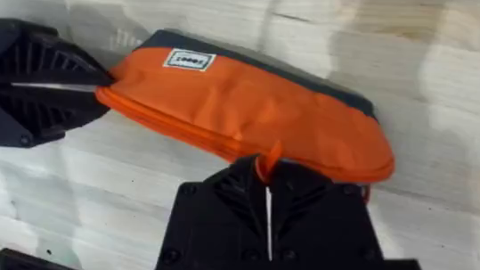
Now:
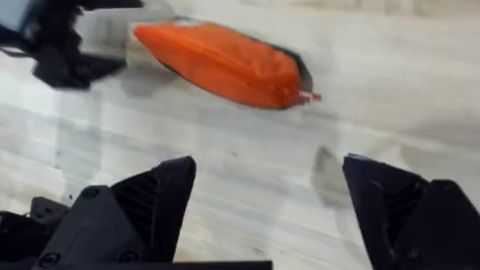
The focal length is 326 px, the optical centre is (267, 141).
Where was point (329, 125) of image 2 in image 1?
[412, 207]
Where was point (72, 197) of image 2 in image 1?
[51, 251]
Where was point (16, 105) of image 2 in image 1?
out of view
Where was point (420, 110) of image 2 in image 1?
out of view
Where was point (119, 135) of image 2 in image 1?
[99, 189]
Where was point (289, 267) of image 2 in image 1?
out of view
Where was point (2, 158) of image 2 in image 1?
out of view
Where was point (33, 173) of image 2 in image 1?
out of view
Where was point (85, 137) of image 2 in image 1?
[49, 187]
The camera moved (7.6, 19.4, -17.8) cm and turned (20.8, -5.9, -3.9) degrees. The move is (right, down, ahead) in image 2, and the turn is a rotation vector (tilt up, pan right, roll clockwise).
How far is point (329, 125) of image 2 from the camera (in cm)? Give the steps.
Match in image 1: (412, 207)
Lens distortion: small
Corrected for the turn = (412, 207) rotated by (-20.8, 5.9, 3.9) degrees = (474, 370)
Disparity in y = 370 - 125 = 245 px
Pixels from centre = 370 - 141 = 229 px
Depth = (focal length * move down - pixels from centre * move ahead) / disparity = (326 * 19.4 - 229 * (-17.8)) / 245 = (6324.4 - (-4076.2)) / 245 = 10400.6 / 245 = 42.5 cm
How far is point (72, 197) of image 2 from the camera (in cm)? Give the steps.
Match in image 1: (51, 251)
Lens distortion: small
Corrected for the turn = (51, 251) rotated by (-20.8, 5.9, 3.9) degrees = (47, 377)
Disparity in y = 377 - 197 = 180 px
Pixels from centre = 377 - 141 = 236 px
Depth = (focal length * move down - pixels from centre * move ahead) / disparity = (326 * 19.4 - 236 * (-17.8)) / 180 = (6324.4 - (-4200.8)) / 180 = 10525.2 / 180 = 58.5 cm
